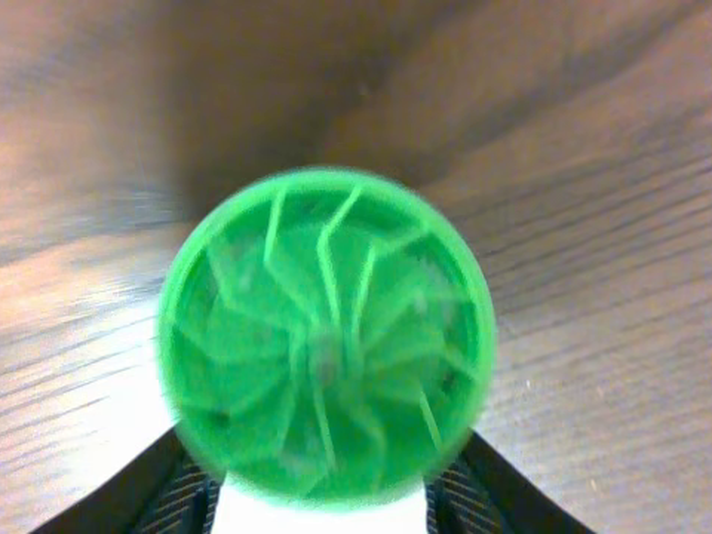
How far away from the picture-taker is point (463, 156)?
0.326ft

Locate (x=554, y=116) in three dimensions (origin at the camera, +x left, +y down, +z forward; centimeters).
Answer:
(-3.9, -3.0, 9.8)

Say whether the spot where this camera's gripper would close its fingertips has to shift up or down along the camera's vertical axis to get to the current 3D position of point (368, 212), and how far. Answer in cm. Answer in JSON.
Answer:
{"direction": "up", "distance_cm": 4.3}

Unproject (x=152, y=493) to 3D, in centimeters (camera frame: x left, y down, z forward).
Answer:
(2.8, 3.1, 6.3)

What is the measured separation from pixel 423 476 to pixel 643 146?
7.9 centimetres

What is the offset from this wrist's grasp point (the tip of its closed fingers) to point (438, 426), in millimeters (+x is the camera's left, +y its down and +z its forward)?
(-20, -10, -21)

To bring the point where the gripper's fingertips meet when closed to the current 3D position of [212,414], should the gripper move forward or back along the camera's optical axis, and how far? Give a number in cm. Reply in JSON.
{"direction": "back", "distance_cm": 2.4}

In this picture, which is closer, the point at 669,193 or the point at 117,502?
the point at 117,502

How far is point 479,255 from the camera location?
10.7cm

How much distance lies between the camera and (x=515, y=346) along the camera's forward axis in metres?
0.116

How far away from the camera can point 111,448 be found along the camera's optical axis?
11.8 cm

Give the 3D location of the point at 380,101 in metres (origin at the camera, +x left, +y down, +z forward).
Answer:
(-0.005, -0.032, 0.094)

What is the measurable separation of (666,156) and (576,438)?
0.234 ft

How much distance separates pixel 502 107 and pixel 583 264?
1.57 inches

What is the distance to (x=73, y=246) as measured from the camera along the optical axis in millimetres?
99

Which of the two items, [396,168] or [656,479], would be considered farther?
[656,479]

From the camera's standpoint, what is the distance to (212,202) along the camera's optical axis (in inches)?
3.87

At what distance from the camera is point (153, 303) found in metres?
0.105

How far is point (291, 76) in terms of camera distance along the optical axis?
91 mm

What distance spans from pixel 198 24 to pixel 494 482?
91 mm

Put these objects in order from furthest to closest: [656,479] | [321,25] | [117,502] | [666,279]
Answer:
[656,479]
[666,279]
[321,25]
[117,502]

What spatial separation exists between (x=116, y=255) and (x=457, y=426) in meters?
0.077

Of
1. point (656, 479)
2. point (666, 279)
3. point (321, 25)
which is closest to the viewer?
point (321, 25)

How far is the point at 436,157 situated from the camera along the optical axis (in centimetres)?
9.9

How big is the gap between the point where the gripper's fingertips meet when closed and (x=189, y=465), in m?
0.027

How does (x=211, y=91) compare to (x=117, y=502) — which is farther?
(x=211, y=91)
